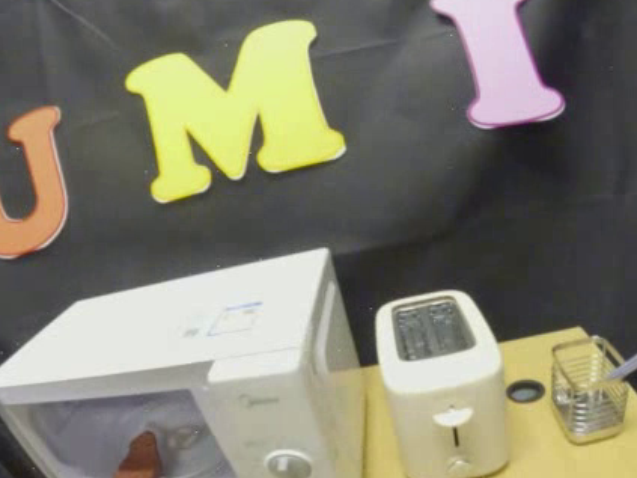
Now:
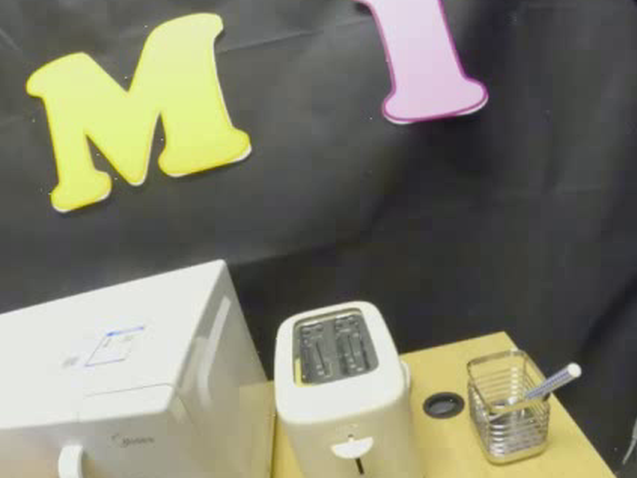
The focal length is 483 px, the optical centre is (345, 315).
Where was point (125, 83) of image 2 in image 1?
[224, 83]
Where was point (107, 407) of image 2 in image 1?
[234, 370]
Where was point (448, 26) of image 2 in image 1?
[525, 38]
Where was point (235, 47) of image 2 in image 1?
[328, 53]
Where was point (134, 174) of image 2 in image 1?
[234, 168]
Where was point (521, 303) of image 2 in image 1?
[596, 300]
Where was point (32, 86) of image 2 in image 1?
[131, 83]
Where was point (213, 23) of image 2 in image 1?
[306, 29]
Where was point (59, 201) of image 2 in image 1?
[159, 192]
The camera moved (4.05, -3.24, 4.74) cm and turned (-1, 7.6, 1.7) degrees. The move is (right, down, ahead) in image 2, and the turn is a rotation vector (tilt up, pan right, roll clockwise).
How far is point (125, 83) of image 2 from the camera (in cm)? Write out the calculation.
In image 1: (224, 83)
Lens distortion: too large to triangulate
Depth by eye: about 67.5 cm
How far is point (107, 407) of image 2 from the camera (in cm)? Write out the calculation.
In image 1: (234, 370)
Lens distortion: too large to triangulate
Depth by eye: about 33.3 cm
